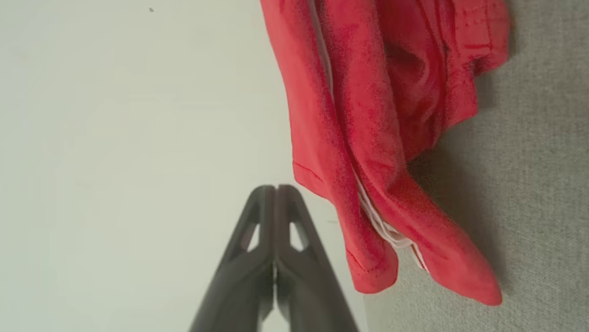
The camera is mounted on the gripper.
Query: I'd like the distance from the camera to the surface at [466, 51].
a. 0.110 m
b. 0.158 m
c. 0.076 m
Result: b
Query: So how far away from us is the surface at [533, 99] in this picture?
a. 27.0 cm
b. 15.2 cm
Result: b
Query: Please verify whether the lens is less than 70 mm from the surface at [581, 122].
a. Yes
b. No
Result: b
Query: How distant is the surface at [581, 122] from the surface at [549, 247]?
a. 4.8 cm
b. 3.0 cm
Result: a
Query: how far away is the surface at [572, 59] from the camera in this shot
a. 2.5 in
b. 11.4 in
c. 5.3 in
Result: c
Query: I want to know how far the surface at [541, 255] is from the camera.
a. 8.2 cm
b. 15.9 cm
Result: b
